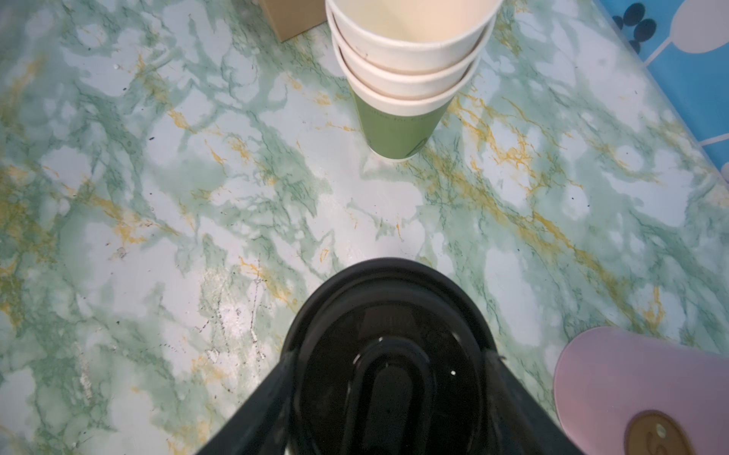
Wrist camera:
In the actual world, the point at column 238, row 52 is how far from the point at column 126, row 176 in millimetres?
158 mm

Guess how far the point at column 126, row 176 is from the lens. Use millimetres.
238 mm

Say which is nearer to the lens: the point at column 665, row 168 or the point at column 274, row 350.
the point at column 274, row 350

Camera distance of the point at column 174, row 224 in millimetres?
233 mm

